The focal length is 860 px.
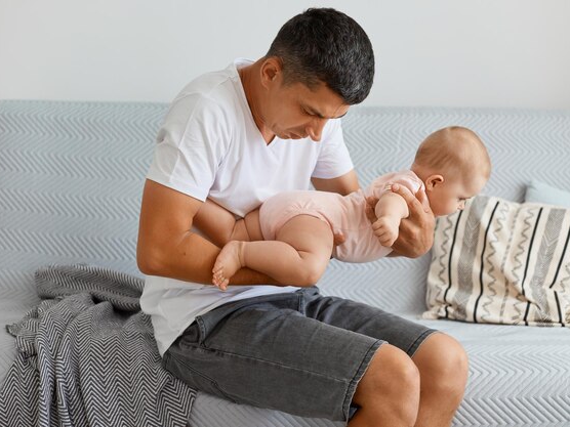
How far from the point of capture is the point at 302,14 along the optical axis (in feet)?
5.01

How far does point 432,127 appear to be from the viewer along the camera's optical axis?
7.79ft

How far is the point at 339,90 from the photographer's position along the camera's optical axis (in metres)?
1.49

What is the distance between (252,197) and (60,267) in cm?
72

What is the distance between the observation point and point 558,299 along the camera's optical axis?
2179mm

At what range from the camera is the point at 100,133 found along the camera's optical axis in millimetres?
2312

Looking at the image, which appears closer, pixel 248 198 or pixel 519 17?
pixel 248 198

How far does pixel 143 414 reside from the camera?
166cm

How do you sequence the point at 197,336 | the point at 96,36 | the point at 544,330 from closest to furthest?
the point at 197,336
the point at 544,330
the point at 96,36

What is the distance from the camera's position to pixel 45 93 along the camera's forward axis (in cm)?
254

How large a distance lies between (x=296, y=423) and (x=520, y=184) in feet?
3.54

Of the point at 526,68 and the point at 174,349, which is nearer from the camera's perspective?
the point at 174,349

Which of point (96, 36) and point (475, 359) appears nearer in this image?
point (475, 359)

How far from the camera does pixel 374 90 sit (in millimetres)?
2605

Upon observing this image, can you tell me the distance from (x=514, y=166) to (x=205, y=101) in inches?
44.3

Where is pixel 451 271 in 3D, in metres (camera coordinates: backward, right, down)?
(-2.25, 0.44, 0.15)

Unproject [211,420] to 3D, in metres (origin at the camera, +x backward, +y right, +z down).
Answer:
(-1.65, -0.14, 0.40)

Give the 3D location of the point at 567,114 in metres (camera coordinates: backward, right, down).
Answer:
(-2.45, 0.81, -0.29)

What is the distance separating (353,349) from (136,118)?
1.09m

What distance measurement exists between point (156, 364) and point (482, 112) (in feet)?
4.04

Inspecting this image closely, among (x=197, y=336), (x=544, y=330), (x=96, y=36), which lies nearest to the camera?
(x=197, y=336)

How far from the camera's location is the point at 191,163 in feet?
5.04

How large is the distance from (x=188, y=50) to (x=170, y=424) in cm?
124
